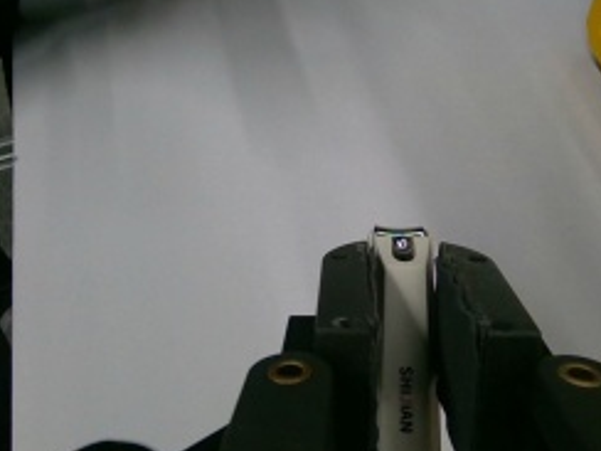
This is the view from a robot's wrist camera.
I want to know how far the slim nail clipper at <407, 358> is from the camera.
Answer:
around 8.9 centimetres
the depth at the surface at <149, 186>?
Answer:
around 29.5 centimetres
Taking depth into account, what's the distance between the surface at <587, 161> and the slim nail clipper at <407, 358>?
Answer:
around 21.2 centimetres
